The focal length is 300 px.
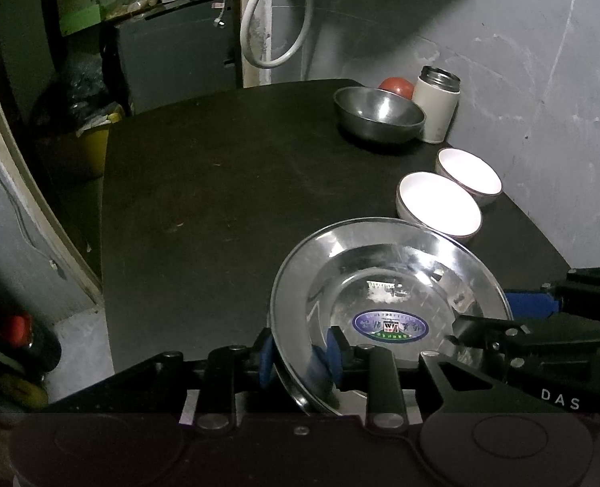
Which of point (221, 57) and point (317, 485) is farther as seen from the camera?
point (221, 57)

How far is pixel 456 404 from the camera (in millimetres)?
57

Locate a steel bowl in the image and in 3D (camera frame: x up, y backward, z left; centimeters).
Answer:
[377, 113], at (18.9, -39.1, -11.1)

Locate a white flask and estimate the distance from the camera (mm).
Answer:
[436,103], 356 mm

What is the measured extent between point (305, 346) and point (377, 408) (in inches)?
3.01

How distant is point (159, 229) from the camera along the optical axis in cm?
23.5

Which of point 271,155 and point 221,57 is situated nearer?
point 271,155

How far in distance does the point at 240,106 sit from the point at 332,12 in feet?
1.257

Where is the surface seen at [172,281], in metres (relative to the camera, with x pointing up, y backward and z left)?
(-0.027, -0.202, 0.093)

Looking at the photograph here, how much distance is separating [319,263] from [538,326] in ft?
0.423

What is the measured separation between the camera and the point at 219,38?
0.842 m

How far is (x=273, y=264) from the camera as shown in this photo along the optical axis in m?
0.221

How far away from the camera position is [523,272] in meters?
0.242

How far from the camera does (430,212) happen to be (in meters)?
0.243

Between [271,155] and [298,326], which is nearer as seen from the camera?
[298,326]

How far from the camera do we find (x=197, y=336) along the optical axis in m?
0.177

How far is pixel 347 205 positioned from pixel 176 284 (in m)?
0.166

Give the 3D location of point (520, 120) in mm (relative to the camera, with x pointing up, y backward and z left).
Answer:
(168, -285, -286)

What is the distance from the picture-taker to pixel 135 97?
2.884ft
